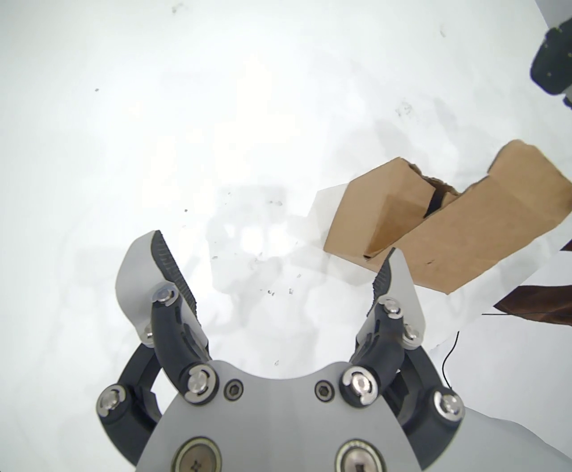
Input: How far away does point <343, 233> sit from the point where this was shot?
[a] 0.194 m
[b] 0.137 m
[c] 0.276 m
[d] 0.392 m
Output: a
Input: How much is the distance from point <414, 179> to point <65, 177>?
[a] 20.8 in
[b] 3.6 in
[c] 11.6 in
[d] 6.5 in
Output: c
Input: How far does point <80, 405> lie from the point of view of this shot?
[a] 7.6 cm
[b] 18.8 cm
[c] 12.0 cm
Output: b
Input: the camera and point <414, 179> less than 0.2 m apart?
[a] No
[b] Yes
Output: b
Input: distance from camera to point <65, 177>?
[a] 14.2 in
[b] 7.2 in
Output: b
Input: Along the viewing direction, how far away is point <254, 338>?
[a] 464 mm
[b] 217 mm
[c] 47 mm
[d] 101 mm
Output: b
